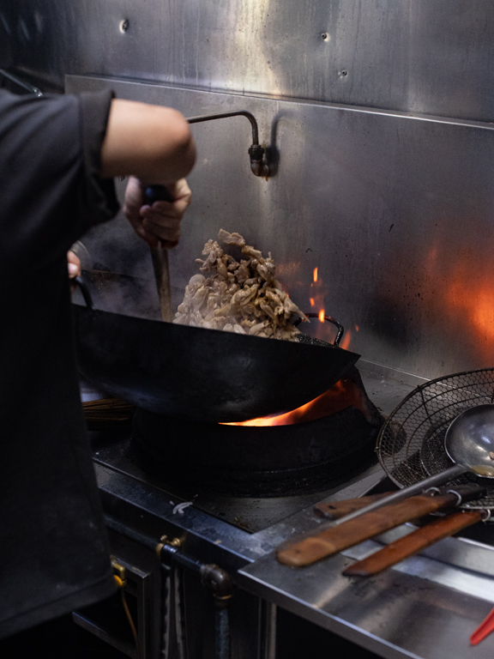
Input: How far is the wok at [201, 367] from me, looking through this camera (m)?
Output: 1.38
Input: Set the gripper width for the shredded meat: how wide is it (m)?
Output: 0.22
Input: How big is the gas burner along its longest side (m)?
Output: 0.38
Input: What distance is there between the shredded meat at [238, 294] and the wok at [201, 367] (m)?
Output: 0.46
